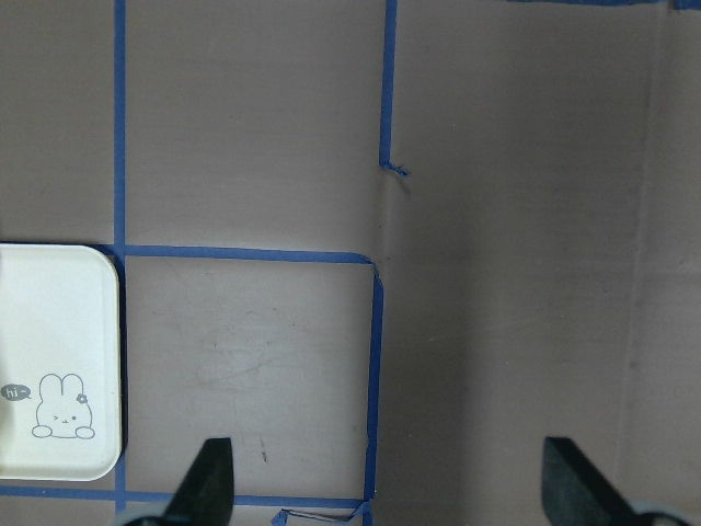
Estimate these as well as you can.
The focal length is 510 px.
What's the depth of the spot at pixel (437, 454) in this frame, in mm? About 487 millimeters from the camera.
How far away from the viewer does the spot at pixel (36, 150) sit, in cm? Looks like 45.7 centimeters.
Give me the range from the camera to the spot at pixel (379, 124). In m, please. The depth is 0.458 meters.
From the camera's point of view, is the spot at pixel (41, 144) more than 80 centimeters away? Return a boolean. false
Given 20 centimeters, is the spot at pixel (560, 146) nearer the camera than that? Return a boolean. false
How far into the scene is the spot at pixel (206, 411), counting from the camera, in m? Close to 0.481 meters.
